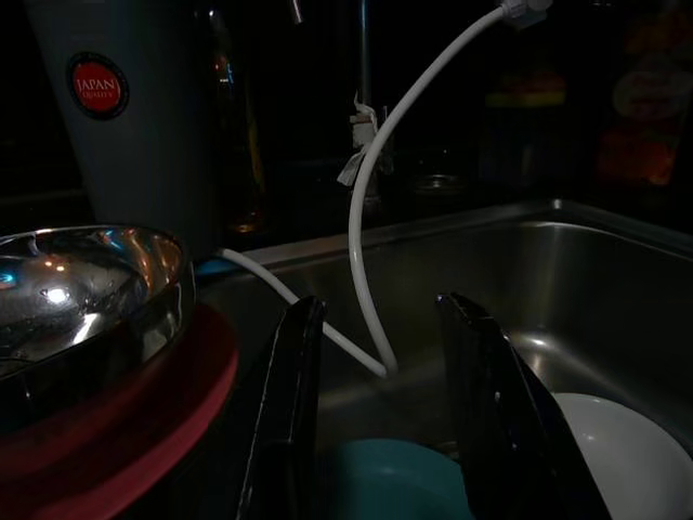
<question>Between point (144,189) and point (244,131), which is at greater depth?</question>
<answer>point (244,131)</answer>
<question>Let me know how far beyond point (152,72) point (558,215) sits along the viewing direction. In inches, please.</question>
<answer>9.5</answer>
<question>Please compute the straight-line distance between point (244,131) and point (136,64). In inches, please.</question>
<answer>4.8</answer>
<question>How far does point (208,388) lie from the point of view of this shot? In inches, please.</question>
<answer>8.6</answer>
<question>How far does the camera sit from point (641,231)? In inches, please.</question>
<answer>19.5</answer>
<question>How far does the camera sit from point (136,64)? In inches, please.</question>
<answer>12.8</answer>
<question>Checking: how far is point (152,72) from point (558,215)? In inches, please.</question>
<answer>19.5</answer>
